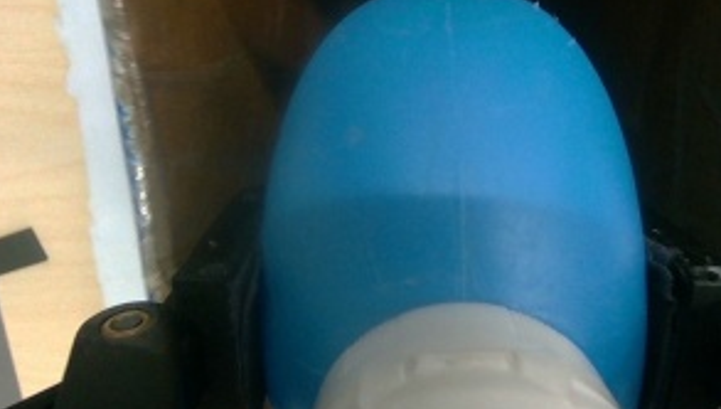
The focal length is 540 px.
further back: point (594,255) or point (645,87) = point (645,87)
lens-to-point (124,264) distance (mm) = 290
point (594,255) distance from point (124,264) (mm) = 271
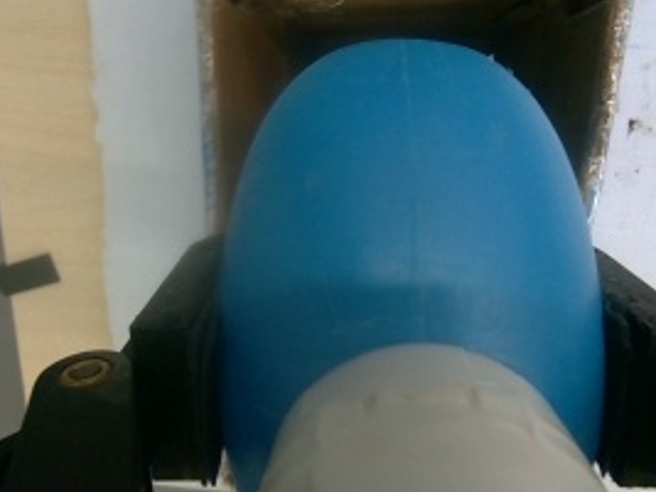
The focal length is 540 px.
further back: the smooth blue bottle located at (409,234) or point (647,168) = point (647,168)
lens-to-point (357,274) distance (mm) = 70
point (45,50) distance from the smooth blue bottle located at (409,234) (mm) = 327
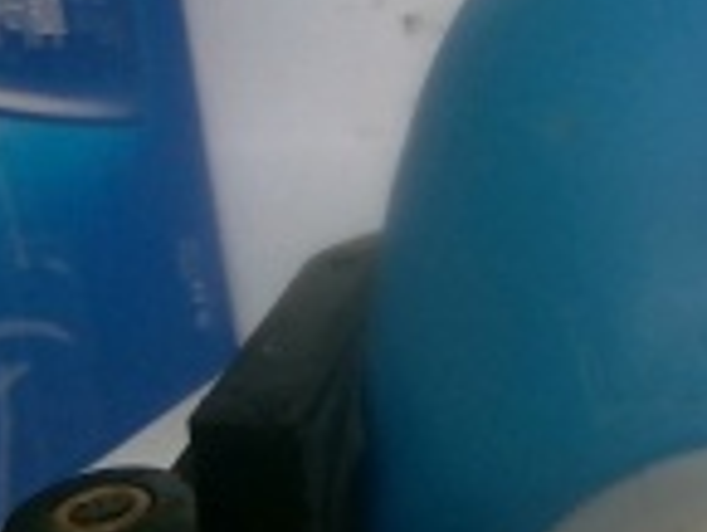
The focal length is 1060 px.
further back: point (241,202) or point (602,80) = point (241,202)
lens-to-point (153,173) distance (mm) = 361
point (241,202) distance from point (529,480) (mm) = 342
